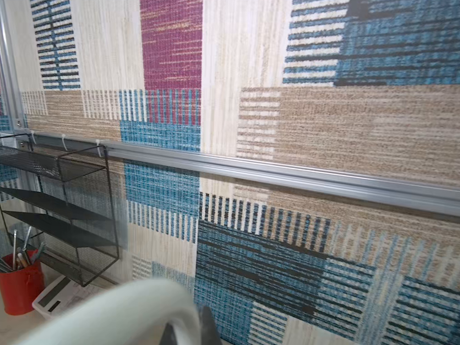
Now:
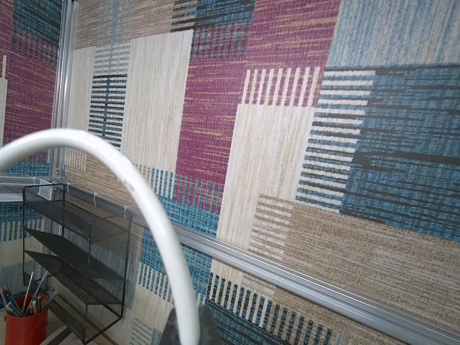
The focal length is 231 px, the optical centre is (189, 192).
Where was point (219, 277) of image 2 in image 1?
[210, 194]
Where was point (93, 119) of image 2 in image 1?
[42, 48]
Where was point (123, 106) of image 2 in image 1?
[71, 20]
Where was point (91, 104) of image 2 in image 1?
[35, 29]
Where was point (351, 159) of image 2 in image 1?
[345, 12]
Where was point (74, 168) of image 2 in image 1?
[36, 115]
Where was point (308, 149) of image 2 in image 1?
[292, 13]
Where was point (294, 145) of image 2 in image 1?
[275, 13]
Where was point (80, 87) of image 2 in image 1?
[17, 11]
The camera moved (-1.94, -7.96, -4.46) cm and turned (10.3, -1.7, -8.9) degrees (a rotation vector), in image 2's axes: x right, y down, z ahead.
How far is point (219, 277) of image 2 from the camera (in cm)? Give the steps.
In image 1: (210, 194)
Lens distortion: small, but non-square pixels can throw off triangulation
Estimated depth ≈ 52.5 cm
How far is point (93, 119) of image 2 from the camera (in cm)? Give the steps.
In image 1: (42, 48)
Lens distortion: small, but non-square pixels can throw off triangulation
Estimated depth ≈ 72.2 cm
